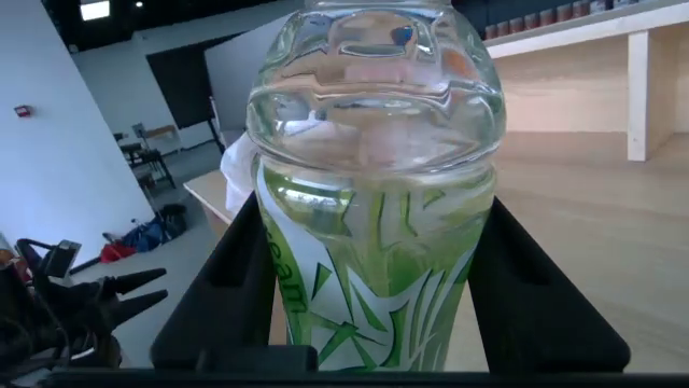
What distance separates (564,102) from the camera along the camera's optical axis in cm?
57.8

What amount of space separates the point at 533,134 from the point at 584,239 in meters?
0.345

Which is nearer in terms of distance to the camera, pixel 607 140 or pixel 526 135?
pixel 607 140

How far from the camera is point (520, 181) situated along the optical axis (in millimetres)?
489

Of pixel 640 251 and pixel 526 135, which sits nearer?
pixel 640 251

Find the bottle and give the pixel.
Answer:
(376,194)

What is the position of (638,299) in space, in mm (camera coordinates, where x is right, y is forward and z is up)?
(223, 264, -80)

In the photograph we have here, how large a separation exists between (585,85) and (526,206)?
0.860 feet

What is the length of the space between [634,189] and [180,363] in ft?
1.579

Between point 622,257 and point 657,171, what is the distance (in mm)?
174

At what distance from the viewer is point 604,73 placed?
513mm

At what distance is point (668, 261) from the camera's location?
286 mm

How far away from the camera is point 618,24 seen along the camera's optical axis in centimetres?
39.9

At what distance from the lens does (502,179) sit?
20.20 inches

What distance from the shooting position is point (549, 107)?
0.603 meters

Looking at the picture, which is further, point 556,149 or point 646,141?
point 556,149

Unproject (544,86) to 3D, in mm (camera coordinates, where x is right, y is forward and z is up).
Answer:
(341, 595, 178)

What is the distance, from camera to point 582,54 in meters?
0.524
